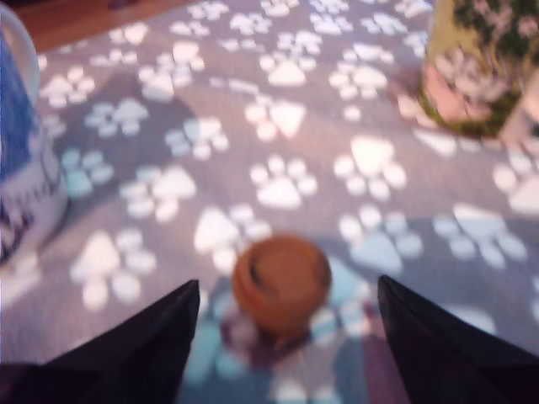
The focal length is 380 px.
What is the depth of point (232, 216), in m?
0.16
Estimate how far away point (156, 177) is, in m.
0.18
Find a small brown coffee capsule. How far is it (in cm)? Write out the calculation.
Pixel: (281, 284)
Opposite edges: (252, 319), (310, 241)
Span in the image = sqrt((310 - 252)^2 + (319 - 241)^2) = 97 px
True span: about 3.0 cm
Distance from the camera = focal length * true span / span in the image = 380 * 3.0 / 97 = 11.8 cm
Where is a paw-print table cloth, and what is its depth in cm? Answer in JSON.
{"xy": [278, 117], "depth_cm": 19.5}
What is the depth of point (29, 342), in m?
0.13
